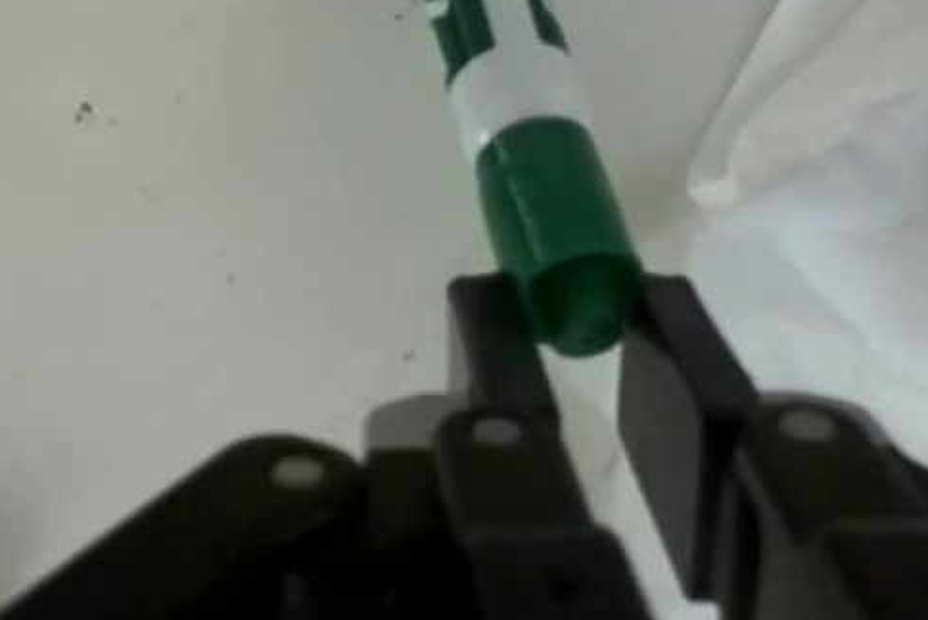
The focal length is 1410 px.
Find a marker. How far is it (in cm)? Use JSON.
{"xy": [553, 215], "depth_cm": 17.0}
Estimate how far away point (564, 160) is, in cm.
17.5
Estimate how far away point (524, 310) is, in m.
0.157
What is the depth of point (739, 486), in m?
0.125
